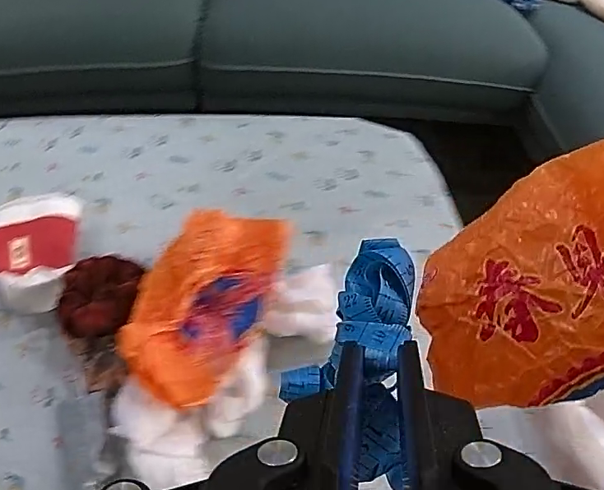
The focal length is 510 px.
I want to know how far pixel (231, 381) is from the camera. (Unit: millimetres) 324 millimetres
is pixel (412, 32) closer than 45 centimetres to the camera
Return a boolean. false
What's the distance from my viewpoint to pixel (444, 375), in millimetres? 181 millimetres
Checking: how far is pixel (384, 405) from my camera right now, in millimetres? 123 millimetres
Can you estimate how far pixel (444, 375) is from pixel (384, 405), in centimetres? 6.7 centimetres
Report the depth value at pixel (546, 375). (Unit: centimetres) 15.6 centimetres
